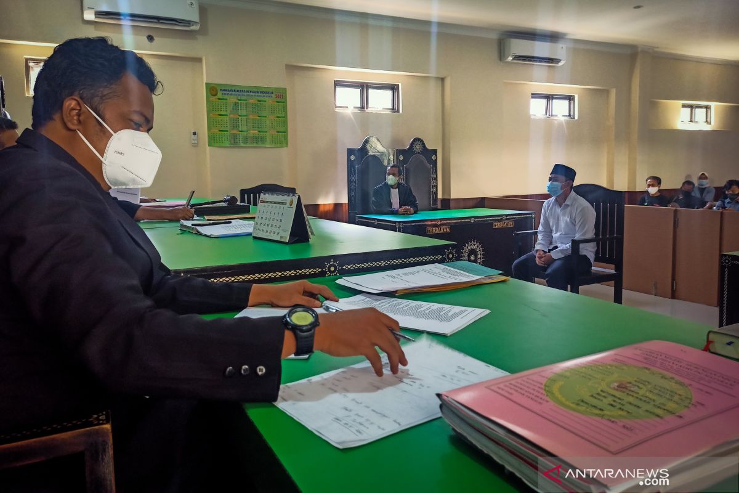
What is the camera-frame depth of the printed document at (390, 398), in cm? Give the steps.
Edge pixels: (275, 403), (507, 374)
Real span across the line of sight ~ 32.0 cm
Apparent span = sqrt((507 - 275)**2 + (403 - 374)**2) = 234 px
Focal length ~ 540 px
Depth = focal length * real span / apparent span = 540 * 32.0 / 234 = 73.8 cm
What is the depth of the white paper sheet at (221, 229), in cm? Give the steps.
Edge pixels: (180, 229), (253, 228)
Real span across the line of sight ~ 33.2 cm
Apparent span = sqrt((253 - 180)**2 + (229 - 228)**2) = 73 px
Depth = focal length * real span / apparent span = 540 * 33.2 / 73 = 245.6 cm
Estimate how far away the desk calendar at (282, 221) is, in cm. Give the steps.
Edge pixels: (252, 233), (313, 233)
Real span across the line of sight ~ 23.7 cm
Apparent span = 313 - 252 = 61 px
Depth = focal length * real span / apparent span = 540 * 23.7 / 61 = 209.8 cm
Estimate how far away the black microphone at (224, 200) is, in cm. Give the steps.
Edge pixels: (189, 204), (238, 200)
Real span across the line of sight ~ 33.2 cm
Apparent span = sqrt((238 - 189)**2 + (204 - 200)**2) = 49 px
Depth = focal length * real span / apparent span = 540 * 33.2 / 49 = 365.9 cm
